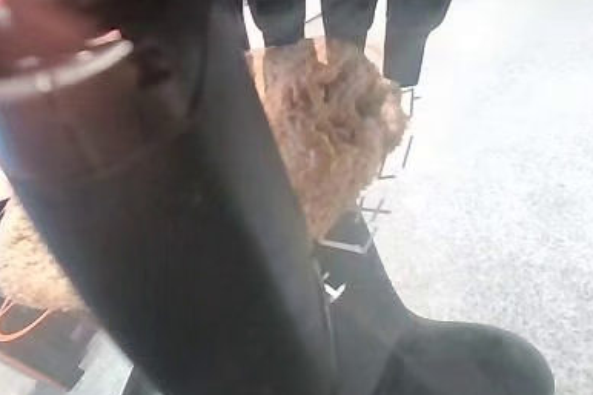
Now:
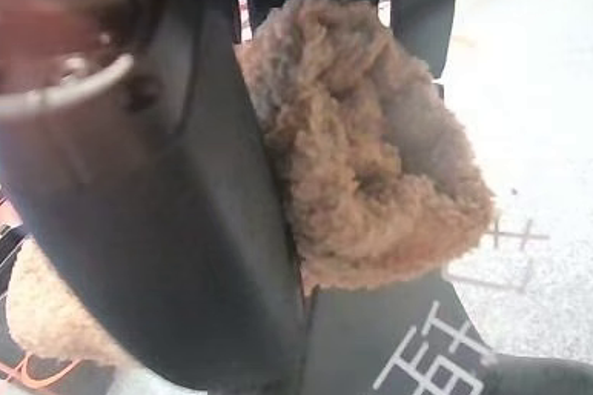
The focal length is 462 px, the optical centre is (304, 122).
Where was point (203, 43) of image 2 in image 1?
on the gripper
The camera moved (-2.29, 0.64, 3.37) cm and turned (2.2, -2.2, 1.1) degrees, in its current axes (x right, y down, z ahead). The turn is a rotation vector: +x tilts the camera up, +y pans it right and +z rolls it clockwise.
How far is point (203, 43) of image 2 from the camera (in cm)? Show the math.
Same point in image 1: it moves with the camera, so can't triangulate
Estimated depth ≈ 6.2 cm
